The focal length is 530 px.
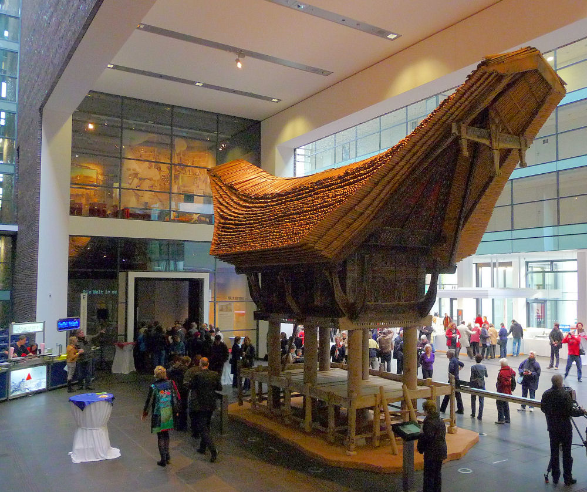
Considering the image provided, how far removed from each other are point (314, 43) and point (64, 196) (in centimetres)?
847

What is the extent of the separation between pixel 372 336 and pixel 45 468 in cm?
1334

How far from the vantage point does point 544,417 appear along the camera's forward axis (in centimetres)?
1025

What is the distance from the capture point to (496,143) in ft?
22.1

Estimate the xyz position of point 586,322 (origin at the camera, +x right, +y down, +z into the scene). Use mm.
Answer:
(9924, 2593, 17891)

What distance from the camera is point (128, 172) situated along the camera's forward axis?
57.9 feet

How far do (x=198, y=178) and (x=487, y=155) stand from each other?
13005mm

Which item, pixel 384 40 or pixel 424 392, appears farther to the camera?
pixel 384 40

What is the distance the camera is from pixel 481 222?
8648mm

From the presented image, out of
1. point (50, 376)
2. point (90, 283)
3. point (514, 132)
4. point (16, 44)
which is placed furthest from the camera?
point (16, 44)

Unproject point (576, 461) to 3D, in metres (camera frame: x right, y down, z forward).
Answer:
(4.17, 3.18, 7.80)

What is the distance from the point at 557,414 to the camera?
22.6 feet

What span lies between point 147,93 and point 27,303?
299 inches

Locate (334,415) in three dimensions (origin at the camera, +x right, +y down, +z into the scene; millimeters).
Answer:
(712, 2924, 9094)

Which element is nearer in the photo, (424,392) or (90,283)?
(424,392)

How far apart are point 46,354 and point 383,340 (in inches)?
348

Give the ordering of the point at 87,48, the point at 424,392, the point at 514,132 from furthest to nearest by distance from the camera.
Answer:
the point at 87,48
the point at 424,392
the point at 514,132

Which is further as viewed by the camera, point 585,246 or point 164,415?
point 585,246

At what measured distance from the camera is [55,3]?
1414 centimetres

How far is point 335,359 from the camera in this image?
14.6 metres

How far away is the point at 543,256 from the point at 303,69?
12.8 meters

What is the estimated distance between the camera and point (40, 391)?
1272cm

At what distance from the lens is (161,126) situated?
18344 millimetres
